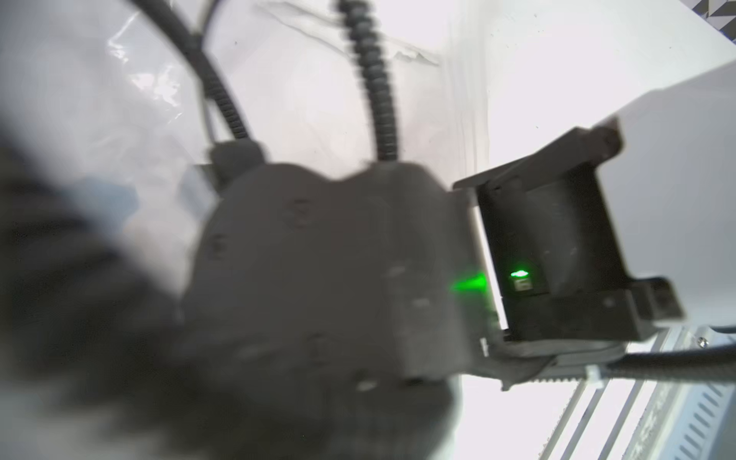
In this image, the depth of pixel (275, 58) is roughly 0.262m.
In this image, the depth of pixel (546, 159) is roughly 0.083m.
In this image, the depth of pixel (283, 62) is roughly 0.263m.
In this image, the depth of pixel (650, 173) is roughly 0.062m.
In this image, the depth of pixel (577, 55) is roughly 0.300m.
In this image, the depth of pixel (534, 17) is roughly 0.305m.
